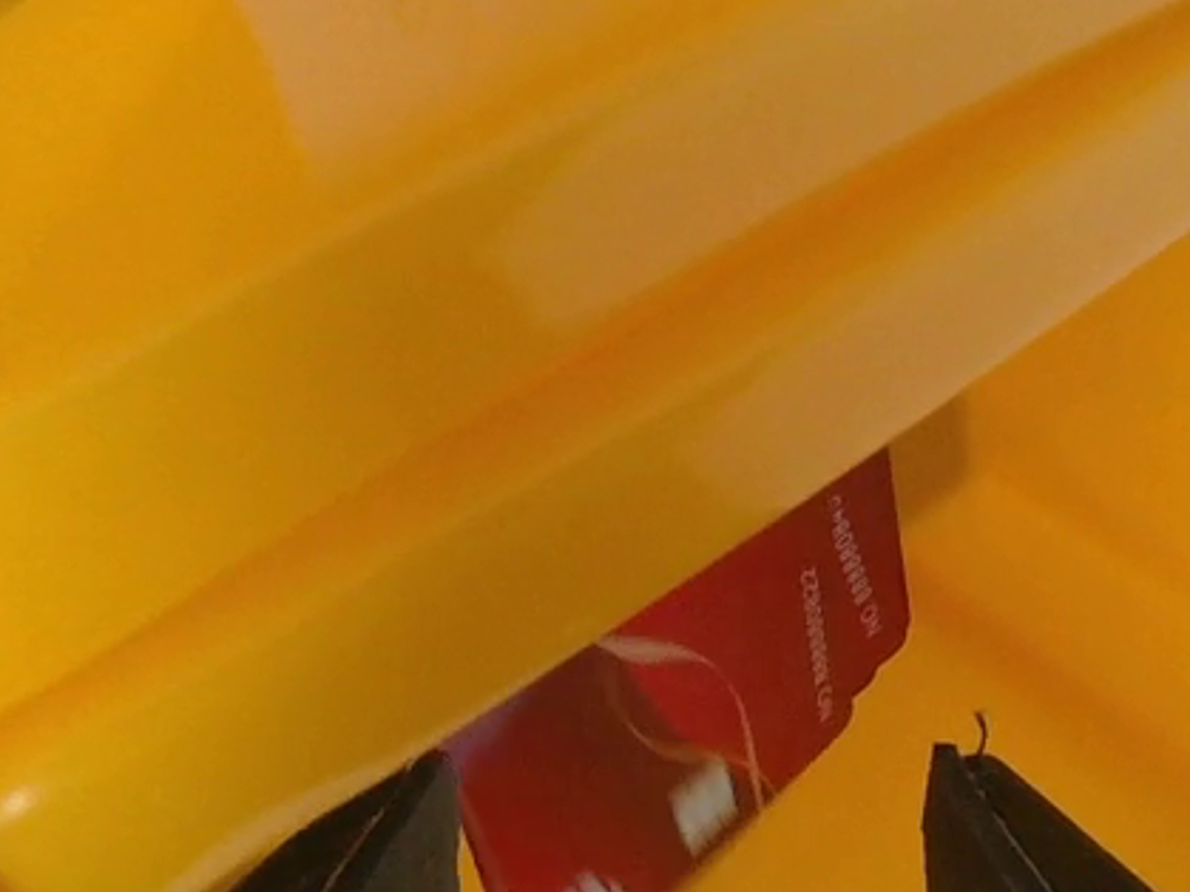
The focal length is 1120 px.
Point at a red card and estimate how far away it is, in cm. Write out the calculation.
Location: (612, 776)
Edges: (485, 883), (898, 548)
Apparent size = √((898 − 485)² + (883 − 548)²) = 532 px
Physical size ≈ 6.5 cm
Distance = focal length × physical size / apparent size = 1120 × 6.5 / 532 = 13.7 cm
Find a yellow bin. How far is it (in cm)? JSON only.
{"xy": [339, 257], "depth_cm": 3.7}
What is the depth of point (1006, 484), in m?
0.171
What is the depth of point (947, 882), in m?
0.095
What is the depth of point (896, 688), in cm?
15.9
